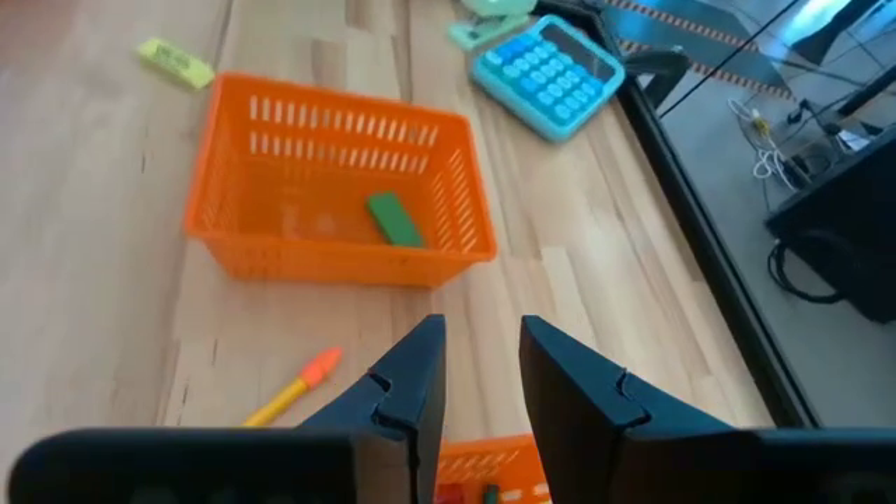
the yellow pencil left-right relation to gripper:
left
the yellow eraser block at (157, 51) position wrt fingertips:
210 mm left, then 79 mm up, then 247 mm forward
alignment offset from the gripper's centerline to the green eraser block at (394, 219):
44 mm left, then 26 mm down
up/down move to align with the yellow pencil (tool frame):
80 mm down
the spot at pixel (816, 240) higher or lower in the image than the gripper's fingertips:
higher
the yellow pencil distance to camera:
231 mm
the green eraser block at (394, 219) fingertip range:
198 mm
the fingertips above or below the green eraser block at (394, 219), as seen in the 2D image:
below
